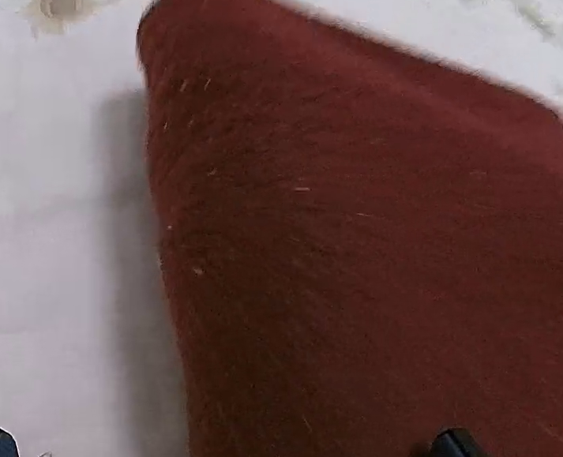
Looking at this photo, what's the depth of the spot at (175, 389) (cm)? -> about 16.7 centimeters
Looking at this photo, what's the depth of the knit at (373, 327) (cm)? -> about 13.7 centimeters
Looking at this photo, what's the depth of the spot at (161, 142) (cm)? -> about 16.4 centimeters
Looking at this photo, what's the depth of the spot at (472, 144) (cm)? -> about 20.0 centimeters
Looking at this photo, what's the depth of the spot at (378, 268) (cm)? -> about 14.8 centimeters
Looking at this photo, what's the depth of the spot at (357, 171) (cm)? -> about 16.4 centimeters
